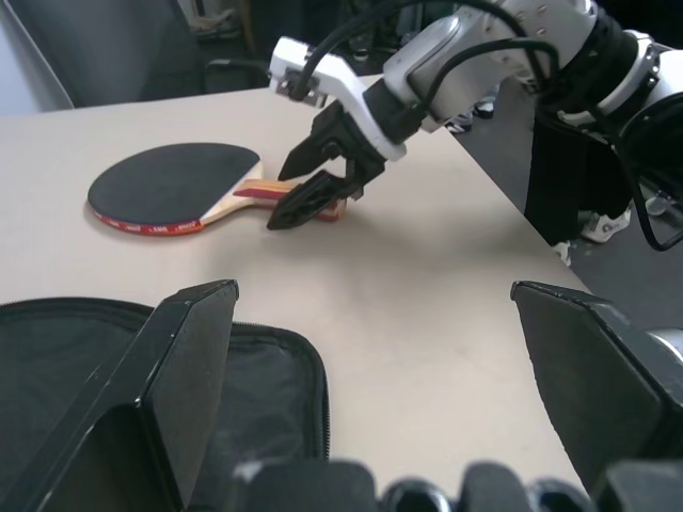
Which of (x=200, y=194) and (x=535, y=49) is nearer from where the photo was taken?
(x=535, y=49)

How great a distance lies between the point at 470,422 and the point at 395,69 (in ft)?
0.751

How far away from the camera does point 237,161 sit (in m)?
0.433

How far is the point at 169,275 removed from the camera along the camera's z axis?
323mm

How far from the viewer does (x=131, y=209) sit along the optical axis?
1.224 feet

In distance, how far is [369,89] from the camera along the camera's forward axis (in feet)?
0.981

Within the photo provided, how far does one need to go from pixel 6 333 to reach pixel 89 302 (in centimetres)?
5.1

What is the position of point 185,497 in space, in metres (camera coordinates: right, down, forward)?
(-0.025, 0.039, 0.067)

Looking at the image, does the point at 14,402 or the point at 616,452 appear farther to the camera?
the point at 14,402

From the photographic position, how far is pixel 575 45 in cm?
26.5

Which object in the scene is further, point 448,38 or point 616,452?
point 448,38

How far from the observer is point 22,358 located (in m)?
0.258

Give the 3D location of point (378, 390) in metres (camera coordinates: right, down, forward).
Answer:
(0.021, 0.078, 0.243)

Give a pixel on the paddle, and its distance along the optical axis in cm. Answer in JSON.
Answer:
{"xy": [172, 185], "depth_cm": 40.4}

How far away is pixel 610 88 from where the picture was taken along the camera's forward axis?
281 mm

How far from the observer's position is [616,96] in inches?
11.12

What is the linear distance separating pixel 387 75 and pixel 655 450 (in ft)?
0.911

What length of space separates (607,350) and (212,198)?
1.169ft
